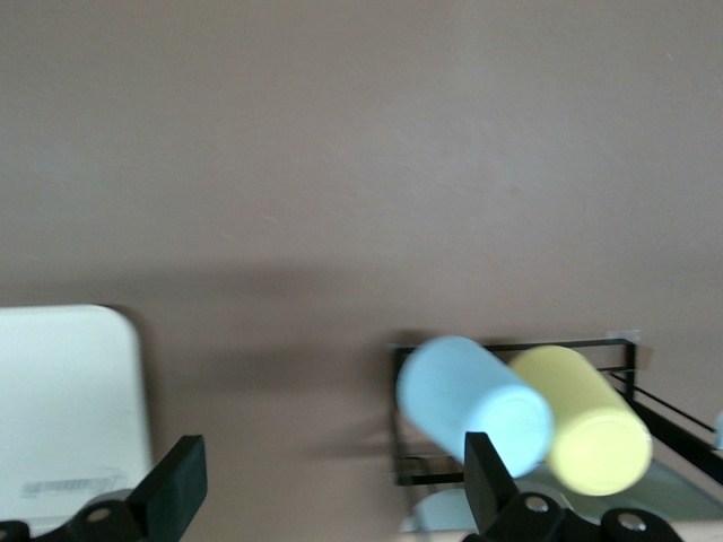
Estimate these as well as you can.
**Question:** Measure longest side of the light blue cup at column 455, row 390.
[a] 2.7 in [b] 1.6 in [c] 4.6 in [d] 8.0 in
**Answer:** c

**Question:** Do you know how wide the light blue cup at column 455, row 390 is?
[a] 1.4 in [b] 2.6 in [c] 5.1 in
**Answer:** b

